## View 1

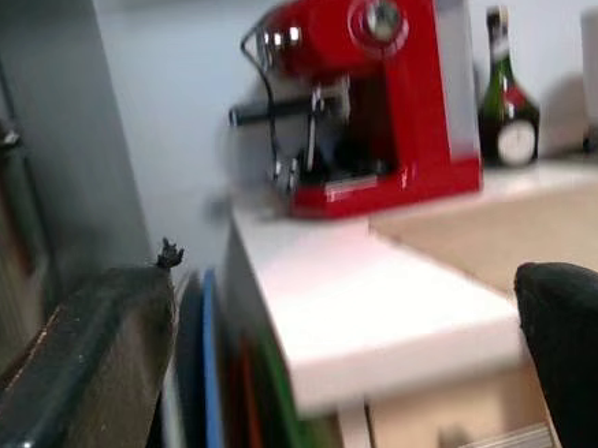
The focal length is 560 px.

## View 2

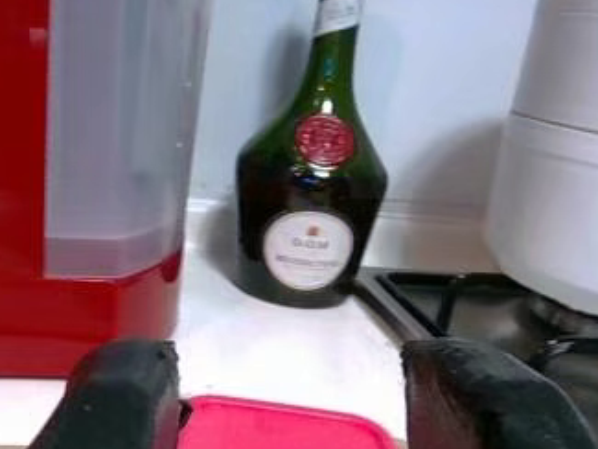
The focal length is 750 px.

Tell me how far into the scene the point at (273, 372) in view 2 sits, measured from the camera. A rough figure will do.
I'd say 15 in.
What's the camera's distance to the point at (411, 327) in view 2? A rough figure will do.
It's roughly 18 in from the lens.
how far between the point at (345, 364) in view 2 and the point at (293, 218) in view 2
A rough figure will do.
Somewhere around 4 in.
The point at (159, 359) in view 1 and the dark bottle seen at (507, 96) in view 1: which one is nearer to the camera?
The point at (159, 359) in view 1, I think.
